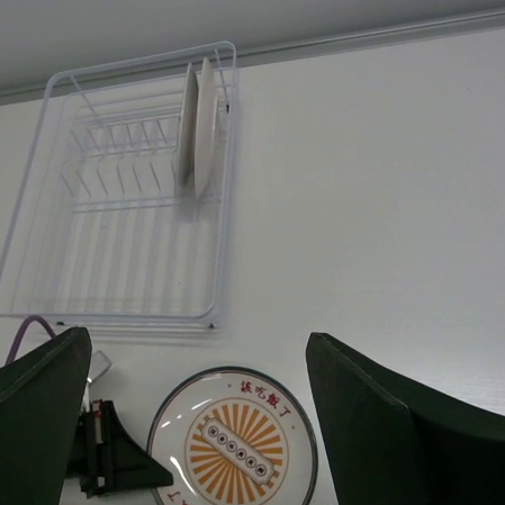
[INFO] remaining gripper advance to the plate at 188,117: 40 centimeters
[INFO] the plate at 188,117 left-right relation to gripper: left
